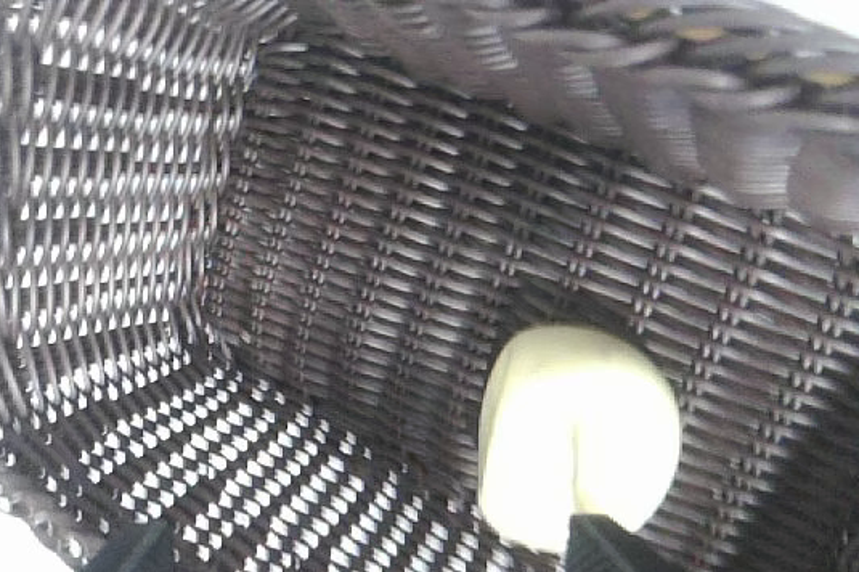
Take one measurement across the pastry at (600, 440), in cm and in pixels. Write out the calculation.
Physical size: about 5.5 cm
Opposite edges: (478, 437), (679, 443)
Size in pixels = sqrt((679 - 478)^2 + (443 - 437)^2) = 201 px
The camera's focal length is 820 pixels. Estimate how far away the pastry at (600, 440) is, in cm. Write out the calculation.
Depth = focal length * physical size / size in pixels = 820 * 5.5 / 201 = 22.4 cm
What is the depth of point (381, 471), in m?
0.27
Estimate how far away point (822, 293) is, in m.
0.20
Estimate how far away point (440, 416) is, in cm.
25.3
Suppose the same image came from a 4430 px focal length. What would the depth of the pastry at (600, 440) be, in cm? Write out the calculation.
Depth = focal length * physical size / size in pixels = 4430 * 5.5 / 201 = 121.2 cm
